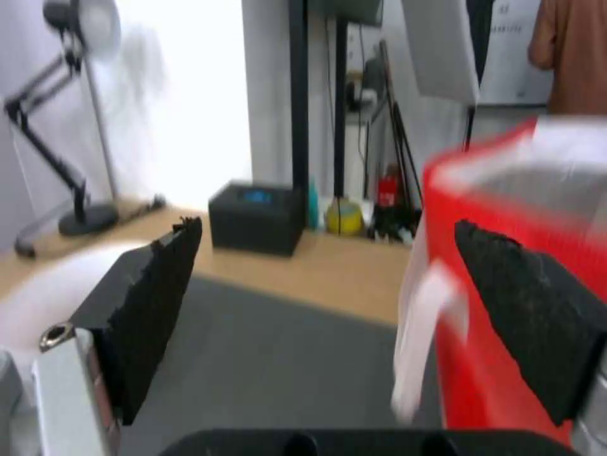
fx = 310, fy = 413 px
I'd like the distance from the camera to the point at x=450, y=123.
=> 2521 millimetres
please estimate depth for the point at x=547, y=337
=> 82 millimetres
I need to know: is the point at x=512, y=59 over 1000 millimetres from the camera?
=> yes
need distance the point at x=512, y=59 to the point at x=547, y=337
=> 2939 millimetres
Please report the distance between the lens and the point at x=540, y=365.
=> 84 millimetres
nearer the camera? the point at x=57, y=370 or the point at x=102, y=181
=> the point at x=57, y=370
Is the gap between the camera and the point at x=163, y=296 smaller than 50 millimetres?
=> no
